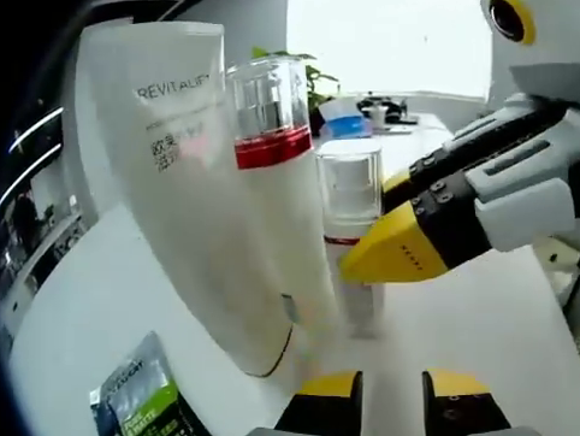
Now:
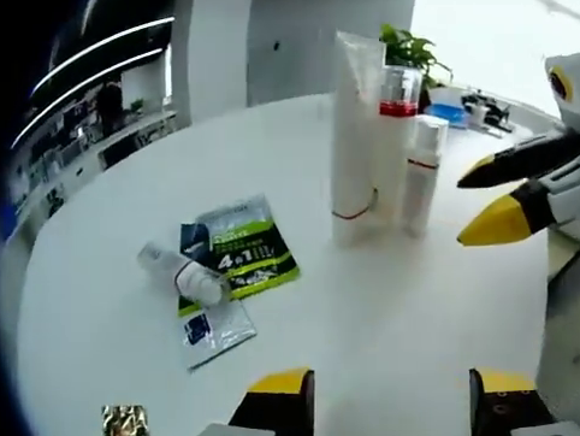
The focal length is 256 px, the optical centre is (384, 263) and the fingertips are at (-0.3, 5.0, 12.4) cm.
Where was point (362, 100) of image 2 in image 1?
[189, 154]
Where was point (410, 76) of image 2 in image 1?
[283, 76]
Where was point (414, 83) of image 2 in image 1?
[293, 89]
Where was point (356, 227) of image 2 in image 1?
[288, 362]
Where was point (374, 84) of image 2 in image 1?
[216, 114]
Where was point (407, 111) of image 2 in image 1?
[293, 144]
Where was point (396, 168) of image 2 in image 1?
[305, 250]
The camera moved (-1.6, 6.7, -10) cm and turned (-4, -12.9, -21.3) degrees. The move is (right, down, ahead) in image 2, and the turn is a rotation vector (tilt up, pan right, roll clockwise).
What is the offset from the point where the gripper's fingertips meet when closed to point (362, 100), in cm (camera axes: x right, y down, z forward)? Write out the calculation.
Same point in image 1: (189, 154)
Lens distortion: too large to triangulate
Depth by eye ≈ 15.8 cm
Right of the camera ≈ -1.6 cm
Down from the camera ≈ -11.8 cm
Offset = (right, down, depth) − fingertips = (-1.6, -11.8, 15.8) − (-0.3, 5.0, 12.4) = (-1.3, -16.8, 3.4) cm
If I closed now, would that point be between the fingertips? no
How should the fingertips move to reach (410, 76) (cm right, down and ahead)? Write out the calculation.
Same point in image 1: (283, 76)
Lens distortion: too large to triangulate
Depth by eye ≈ 18.4 cm
Right of the camera ≈ 2.3 cm
Down from the camera ≈ -16.8 cm
Offset = (right, down, depth) − fingertips = (2.3, -16.8, 18.4) − (-0.3, 5.0, 12.4) = (2.6, -21.8, 6.0) cm
If I closed now, would that point be between the fingertips? no
